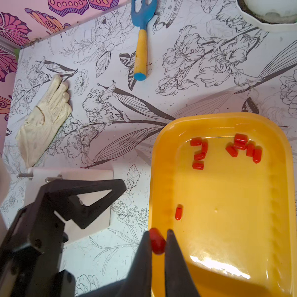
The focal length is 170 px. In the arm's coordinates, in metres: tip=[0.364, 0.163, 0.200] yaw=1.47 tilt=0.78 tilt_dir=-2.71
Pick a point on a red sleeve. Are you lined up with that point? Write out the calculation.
Red sleeve: pixel (157, 242)
Spot straight below the gripper: (213, 202)
Gap right in the picture ≈ 0.004 m
Gap up in the picture ≈ 0.002 m
Picture right, in the arm's axes = (cos(yaw), sin(yaw)) = (cos(1.47), sin(1.47)) = (0.101, 0.995)
Picture up, in the arm's axes = (-sin(yaw), cos(yaw)) = (-0.995, 0.101)
Move = gap right × picture right + gap up × picture up = 0.004 × (0.101, 0.995) + 0.002 × (-0.995, 0.101) = (-0.002, 0.004) m
New position = tip + move = (0.364, 0.163) + (-0.002, 0.004) = (0.362, 0.167) m
Length of the move = √((-0.002)² + 0.004²) = 0.004 m
Lined up (within 0.02 m)? 0.004 < 0.02, so yes
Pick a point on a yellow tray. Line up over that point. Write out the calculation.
Yellow tray: pixel (285, 180)
Spot straight below the gripper: (213, 202)
Gap right in the picture ≈ 0.085 m
Gap up in the picture ≈ 0.032 m
Picture right, in the arm's axes = (cos(yaw), sin(yaw)) = (cos(1.47), sin(1.47)) = (0.101, 0.995)
Picture up, in the arm's axes = (-sin(yaw), cos(yaw)) = (-0.995, 0.101)
Move = gap right × picture right + gap up × picture up = 0.085 × (0.101, 0.995) + 0.032 × (-0.995, 0.101) = (-0.023, 0.088) m
New position = tip + move = (0.364, 0.163) + (-0.023, 0.088) = (0.341, 0.251) m
Length of the move = √((-0.023)² + 0.088²) = 0.091 m
Lined up already (within 0.02 m)? 0.091 ≥ 0.02, so no
